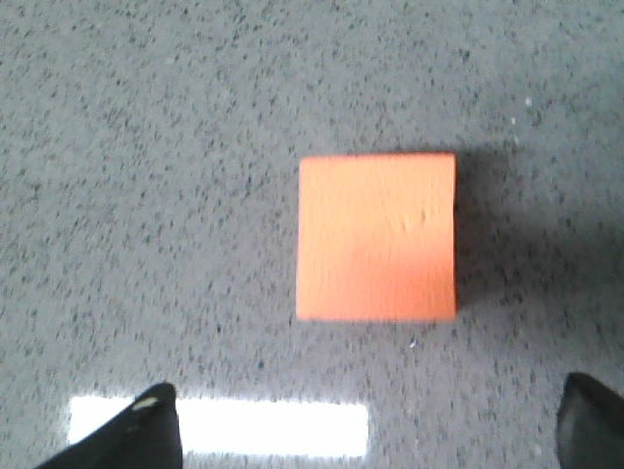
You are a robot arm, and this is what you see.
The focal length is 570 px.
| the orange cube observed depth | 22 cm |
